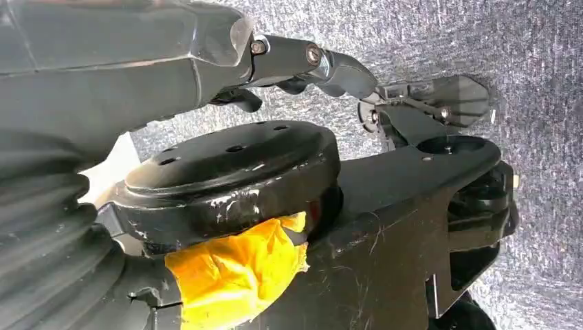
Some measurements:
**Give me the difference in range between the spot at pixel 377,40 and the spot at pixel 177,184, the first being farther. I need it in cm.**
It's 43.2 centimetres deeper.

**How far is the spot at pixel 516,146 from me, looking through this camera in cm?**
It's roughly 49.8 centimetres from the lens.

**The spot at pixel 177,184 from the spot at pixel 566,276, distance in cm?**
Roughly 71.5 centimetres.

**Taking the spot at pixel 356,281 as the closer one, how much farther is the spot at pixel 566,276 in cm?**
Depth difference is 40.7 centimetres.

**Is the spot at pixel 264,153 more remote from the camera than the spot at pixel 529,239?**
No.

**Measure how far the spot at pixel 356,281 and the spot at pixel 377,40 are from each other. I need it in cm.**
I'd say 51.3 centimetres.

